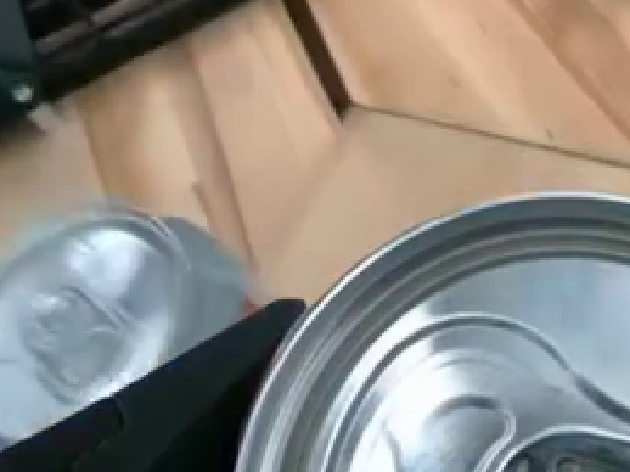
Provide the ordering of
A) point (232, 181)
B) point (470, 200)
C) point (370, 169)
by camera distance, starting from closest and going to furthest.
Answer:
1. point (470, 200)
2. point (370, 169)
3. point (232, 181)

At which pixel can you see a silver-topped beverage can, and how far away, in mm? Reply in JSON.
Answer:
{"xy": [570, 431], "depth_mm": 65}

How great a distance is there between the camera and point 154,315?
6.24 inches

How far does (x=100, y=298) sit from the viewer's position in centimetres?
16.5

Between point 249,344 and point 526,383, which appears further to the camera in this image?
point 249,344

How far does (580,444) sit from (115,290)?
11.7 cm

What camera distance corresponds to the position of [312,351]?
3.00 inches

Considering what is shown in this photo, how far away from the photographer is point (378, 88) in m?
0.391

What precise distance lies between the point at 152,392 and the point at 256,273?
0.924 ft

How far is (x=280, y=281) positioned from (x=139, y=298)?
0.144 m

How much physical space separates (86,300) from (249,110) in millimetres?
258

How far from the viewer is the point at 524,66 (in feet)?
1.205

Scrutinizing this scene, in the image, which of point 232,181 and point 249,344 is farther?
point 232,181

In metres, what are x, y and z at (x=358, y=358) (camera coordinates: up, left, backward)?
(-0.011, -0.004, -0.075)

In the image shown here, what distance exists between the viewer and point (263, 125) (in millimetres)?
404

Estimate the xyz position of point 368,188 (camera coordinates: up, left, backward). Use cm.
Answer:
(1.9, -2.2, -31.0)

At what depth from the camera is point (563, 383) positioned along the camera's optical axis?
0.067 meters

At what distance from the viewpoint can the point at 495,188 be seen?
0.290 meters
